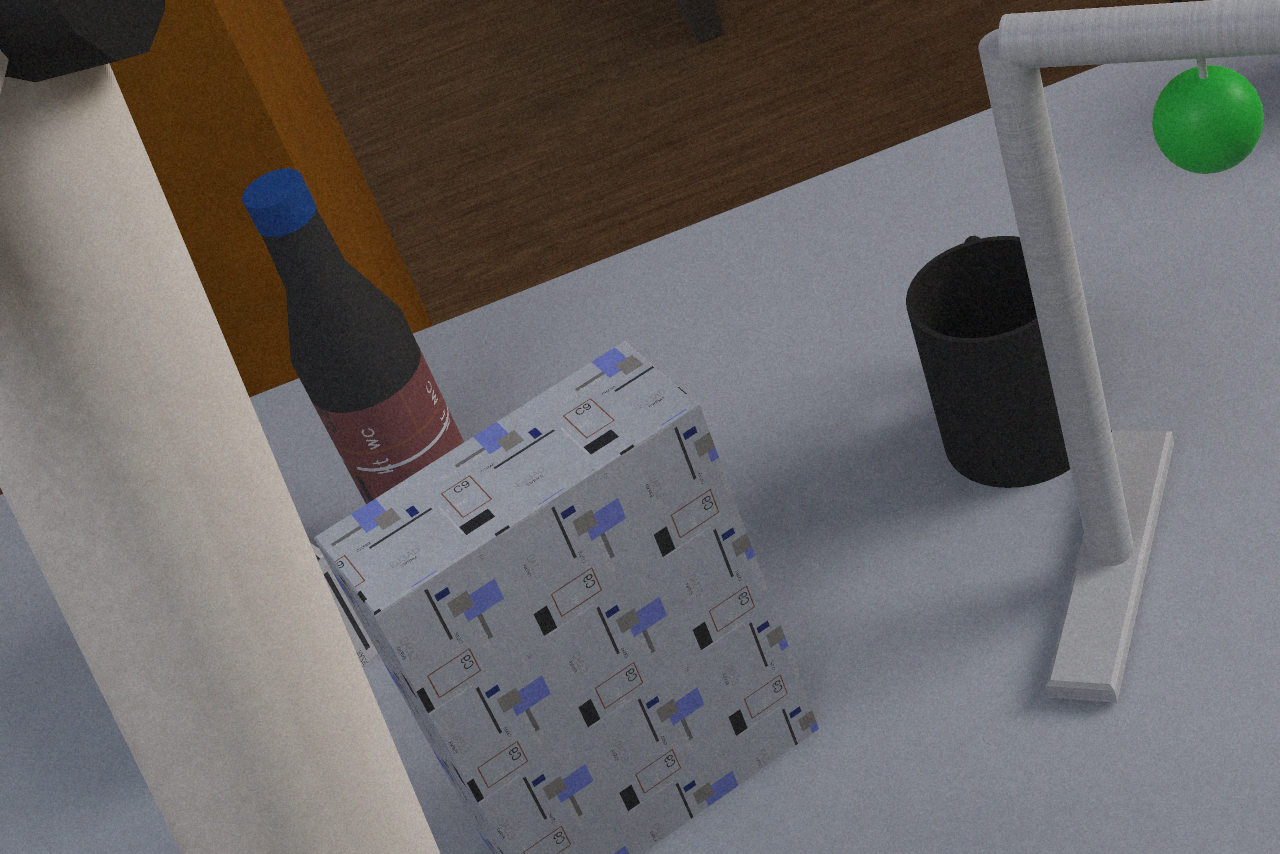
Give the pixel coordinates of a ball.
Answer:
[1208, 120]

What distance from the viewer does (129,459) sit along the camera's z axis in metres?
0.533

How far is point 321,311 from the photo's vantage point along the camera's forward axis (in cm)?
99.4

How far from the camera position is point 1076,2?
288.8 centimetres

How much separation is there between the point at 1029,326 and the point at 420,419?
303 millimetres

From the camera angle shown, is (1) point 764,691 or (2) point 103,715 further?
(2) point 103,715

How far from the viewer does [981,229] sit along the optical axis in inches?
46.07

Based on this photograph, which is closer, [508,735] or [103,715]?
[508,735]

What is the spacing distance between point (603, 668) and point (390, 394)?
0.757ft

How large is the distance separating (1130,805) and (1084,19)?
0.326m

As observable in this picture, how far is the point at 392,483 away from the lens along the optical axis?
1.053 meters

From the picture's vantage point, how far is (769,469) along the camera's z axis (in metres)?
1.076

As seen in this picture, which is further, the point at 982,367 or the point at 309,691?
the point at 982,367

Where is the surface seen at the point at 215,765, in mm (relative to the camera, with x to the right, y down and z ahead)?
(-117, 94, 576)

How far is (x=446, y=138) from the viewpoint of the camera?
3111 millimetres

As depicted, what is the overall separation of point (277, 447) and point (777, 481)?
0.317 meters

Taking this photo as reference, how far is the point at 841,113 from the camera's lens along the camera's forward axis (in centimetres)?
285.6

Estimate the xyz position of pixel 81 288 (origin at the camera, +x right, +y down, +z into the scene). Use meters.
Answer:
(-0.138, -0.034, 0.513)

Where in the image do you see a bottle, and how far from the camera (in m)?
[350, 345], 1.001 m
